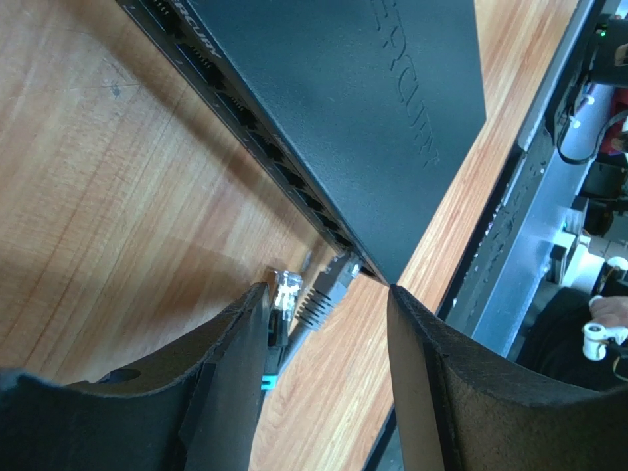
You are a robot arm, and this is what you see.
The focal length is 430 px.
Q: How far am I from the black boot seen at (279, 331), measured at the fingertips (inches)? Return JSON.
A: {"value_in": 1.0}
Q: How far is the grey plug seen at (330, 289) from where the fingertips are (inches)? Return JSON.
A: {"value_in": 0.8}
